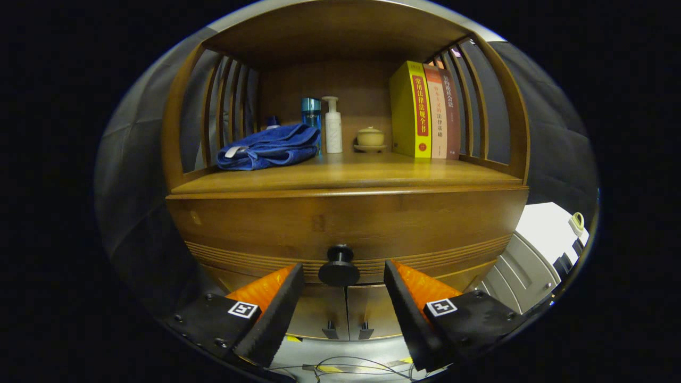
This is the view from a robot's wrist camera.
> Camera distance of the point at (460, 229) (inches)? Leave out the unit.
7
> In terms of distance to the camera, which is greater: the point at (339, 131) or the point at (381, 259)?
point at (339, 131)
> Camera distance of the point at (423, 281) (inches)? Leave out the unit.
4
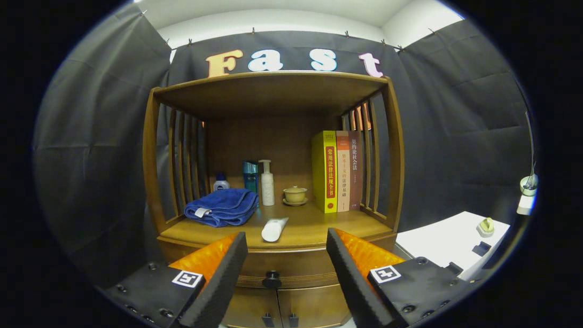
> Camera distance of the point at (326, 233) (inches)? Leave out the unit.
14
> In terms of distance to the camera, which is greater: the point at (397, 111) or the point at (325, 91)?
point at (325, 91)
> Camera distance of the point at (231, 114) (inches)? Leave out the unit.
22
